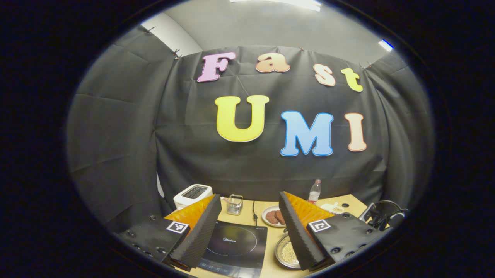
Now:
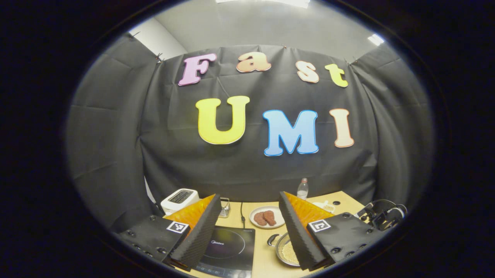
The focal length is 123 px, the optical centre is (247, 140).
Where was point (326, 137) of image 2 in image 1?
[341, 140]
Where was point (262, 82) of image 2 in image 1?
[281, 83]
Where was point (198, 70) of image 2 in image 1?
[217, 68]
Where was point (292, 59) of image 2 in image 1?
[310, 62]
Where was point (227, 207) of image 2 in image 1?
[240, 205]
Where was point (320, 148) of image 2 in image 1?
[334, 150]
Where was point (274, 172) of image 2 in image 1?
[289, 172]
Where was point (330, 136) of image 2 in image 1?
[344, 140]
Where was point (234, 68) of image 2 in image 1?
[253, 68]
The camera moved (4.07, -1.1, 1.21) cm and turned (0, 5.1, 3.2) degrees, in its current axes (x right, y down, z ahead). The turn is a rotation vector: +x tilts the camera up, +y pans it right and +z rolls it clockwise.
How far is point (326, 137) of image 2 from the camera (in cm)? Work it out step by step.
In image 1: (341, 140)
Lens distortion: too large to triangulate
Depth by eye ≈ 69.3 cm
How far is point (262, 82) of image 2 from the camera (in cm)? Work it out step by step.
In image 1: (281, 83)
Lens distortion: too large to triangulate
Depth by eye ≈ 72.4 cm
